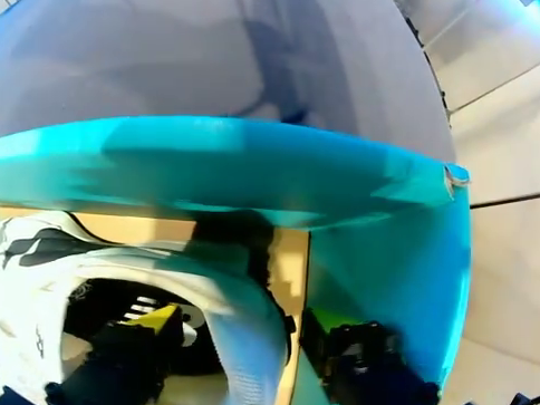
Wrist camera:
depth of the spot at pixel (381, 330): 7.5cm
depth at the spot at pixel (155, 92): 18.5cm
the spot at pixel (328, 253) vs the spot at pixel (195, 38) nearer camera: the spot at pixel (328, 253)
